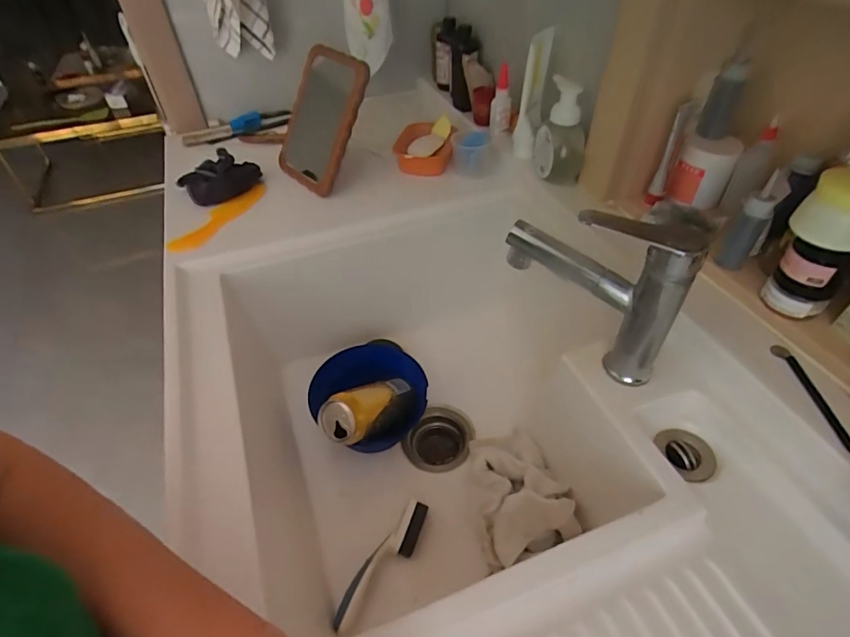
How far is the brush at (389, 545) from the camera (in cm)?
57.6
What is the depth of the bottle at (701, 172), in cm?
62.3
